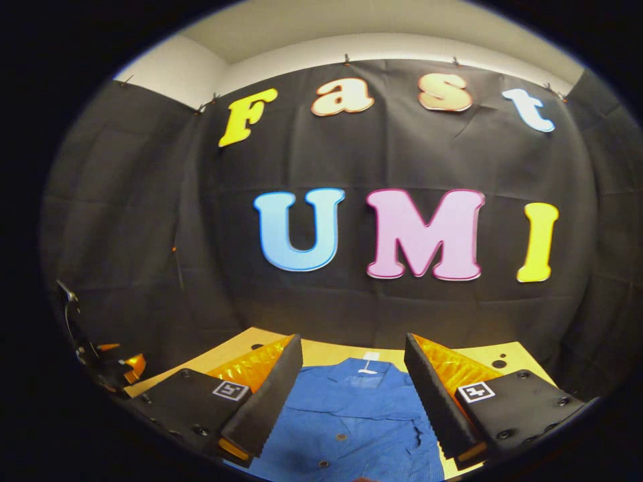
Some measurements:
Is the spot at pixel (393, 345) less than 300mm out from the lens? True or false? false
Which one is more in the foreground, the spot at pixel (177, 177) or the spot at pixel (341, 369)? spot at pixel (341, 369)
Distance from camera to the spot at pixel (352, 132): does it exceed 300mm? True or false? true
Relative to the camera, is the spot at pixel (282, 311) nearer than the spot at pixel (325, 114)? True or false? false
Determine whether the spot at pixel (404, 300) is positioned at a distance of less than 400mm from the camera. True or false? false
